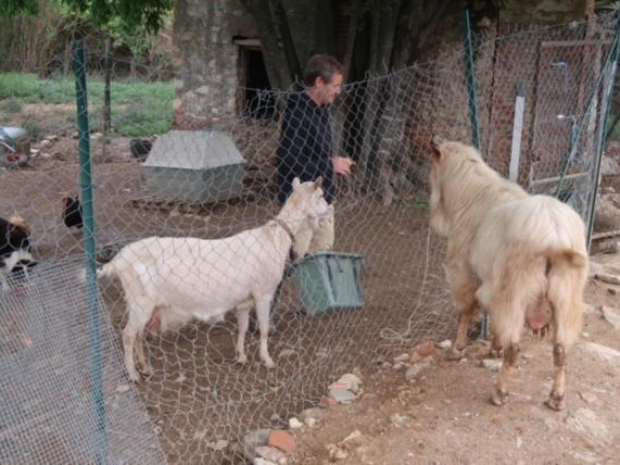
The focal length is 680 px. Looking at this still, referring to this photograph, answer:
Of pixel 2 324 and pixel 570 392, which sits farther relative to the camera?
pixel 570 392

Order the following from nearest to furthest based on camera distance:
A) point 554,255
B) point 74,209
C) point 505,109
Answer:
point 554,255 < point 74,209 < point 505,109

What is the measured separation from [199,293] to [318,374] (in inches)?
38.7

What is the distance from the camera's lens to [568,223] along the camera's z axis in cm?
355

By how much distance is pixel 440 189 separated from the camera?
180 inches

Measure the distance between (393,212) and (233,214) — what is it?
1.98 meters

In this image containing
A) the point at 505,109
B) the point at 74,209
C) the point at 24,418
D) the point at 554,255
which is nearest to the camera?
the point at 24,418

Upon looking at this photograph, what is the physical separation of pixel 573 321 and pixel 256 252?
6.62 ft

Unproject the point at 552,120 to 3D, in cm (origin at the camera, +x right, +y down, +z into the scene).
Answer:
(302, -140, 844)

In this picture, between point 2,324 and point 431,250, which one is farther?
point 431,250

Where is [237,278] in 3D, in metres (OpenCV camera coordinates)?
(-0.48, 0.30, 4.42)

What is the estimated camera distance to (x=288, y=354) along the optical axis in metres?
4.88

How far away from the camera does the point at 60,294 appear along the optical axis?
121 inches

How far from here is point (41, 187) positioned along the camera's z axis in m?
9.35

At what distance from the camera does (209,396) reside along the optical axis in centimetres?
430

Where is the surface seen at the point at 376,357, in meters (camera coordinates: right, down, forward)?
(0.47, 0.88, 4.77)

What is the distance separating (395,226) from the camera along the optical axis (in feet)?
26.1

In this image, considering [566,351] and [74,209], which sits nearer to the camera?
[566,351]

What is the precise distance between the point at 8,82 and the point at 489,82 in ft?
40.9

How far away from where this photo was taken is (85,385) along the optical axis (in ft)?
10.0

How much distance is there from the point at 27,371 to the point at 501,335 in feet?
7.79

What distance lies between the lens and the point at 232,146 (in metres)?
8.61

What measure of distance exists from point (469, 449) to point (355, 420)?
26.1 inches
